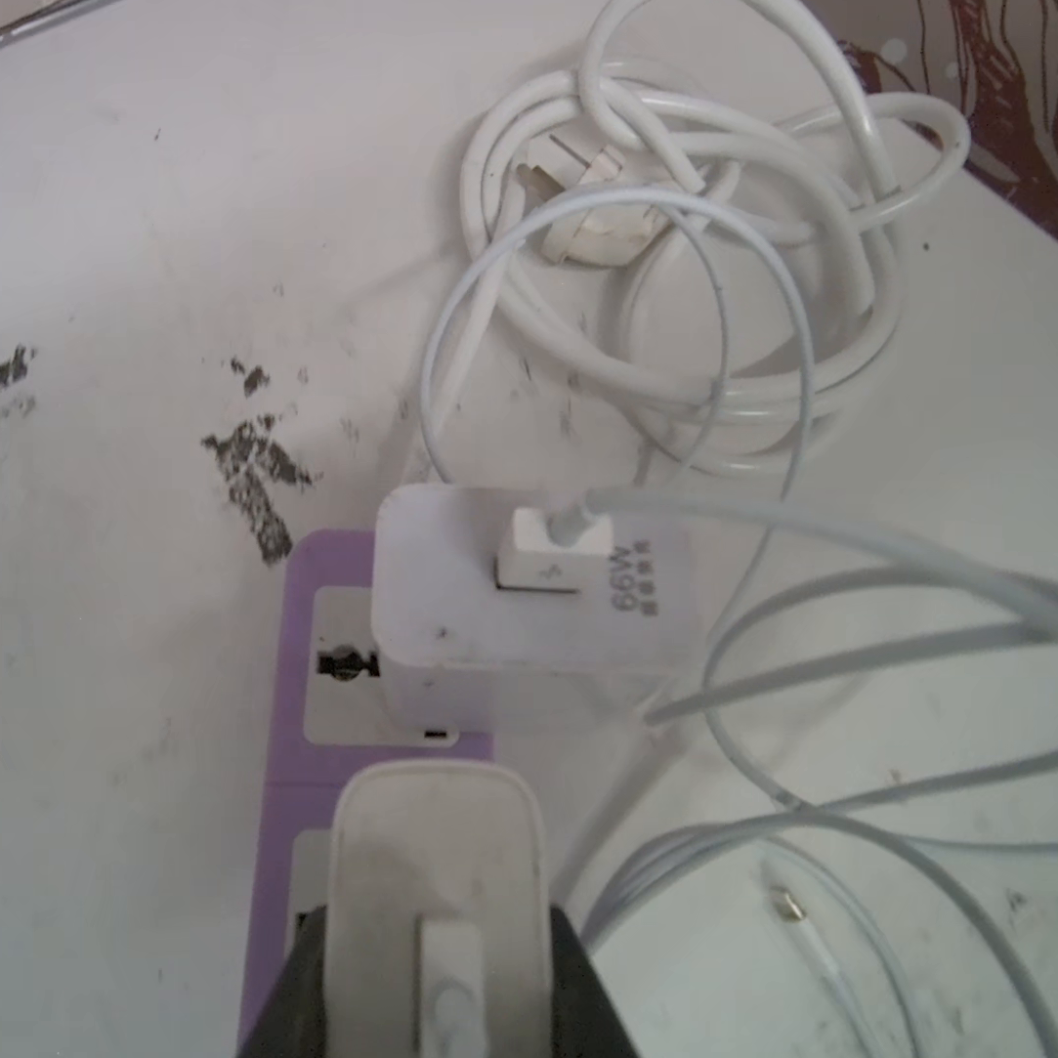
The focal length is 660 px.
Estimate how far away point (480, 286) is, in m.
0.217
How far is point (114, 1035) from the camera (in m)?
0.144
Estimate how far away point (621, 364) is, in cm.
20.1
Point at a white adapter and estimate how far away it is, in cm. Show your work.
Pixel: (494, 658)
Endpoints: (373, 605), (699, 616)
Span in the image = sqrt((699 - 373)^2 + (616 - 605)^2) = 326 px
Actual span: about 4.8 cm
Distance from the camera = focal length * actual span / span in the image = 660 * 4.8 / 326 = 9.7 cm
